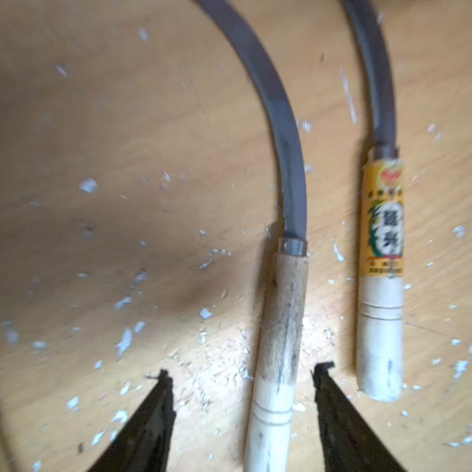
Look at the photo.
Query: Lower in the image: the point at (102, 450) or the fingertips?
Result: The point at (102, 450) is lower in the image.
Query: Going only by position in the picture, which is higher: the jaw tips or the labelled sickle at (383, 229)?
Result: The labelled sickle at (383, 229) is higher in the picture.
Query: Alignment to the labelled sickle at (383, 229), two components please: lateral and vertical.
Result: 3.1in to the right and 1.0in up should do it.
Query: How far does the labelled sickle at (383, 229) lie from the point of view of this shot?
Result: Its depth is about 5.8in.
